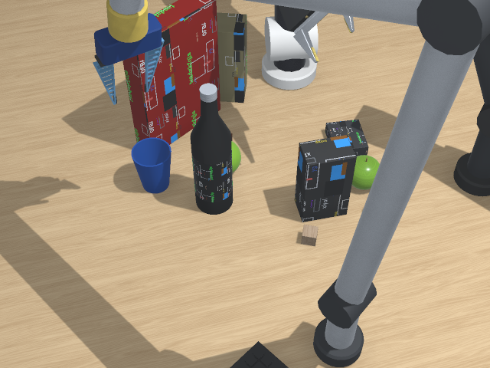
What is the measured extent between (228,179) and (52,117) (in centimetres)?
49.3

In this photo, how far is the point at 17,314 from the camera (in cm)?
124.9

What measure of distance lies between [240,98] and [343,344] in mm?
667

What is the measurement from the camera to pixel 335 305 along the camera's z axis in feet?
3.456

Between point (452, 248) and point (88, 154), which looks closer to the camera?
point (452, 248)

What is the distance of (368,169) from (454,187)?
0.197m

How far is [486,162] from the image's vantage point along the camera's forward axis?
137.4 cm

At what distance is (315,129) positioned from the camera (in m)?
1.554

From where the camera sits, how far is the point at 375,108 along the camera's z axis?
159.7 cm

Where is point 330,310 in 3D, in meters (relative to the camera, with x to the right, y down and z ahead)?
(0.132, 0.196, 1.075)

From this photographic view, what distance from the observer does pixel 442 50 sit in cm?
63.8

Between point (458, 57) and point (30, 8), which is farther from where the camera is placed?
point (30, 8)

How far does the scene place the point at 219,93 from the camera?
155.5cm

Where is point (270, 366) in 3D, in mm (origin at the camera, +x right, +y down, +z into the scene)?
(43, 305, 1165)

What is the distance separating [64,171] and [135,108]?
8.22 inches

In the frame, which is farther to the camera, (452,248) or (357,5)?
(452,248)

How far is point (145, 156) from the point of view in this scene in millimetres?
1425
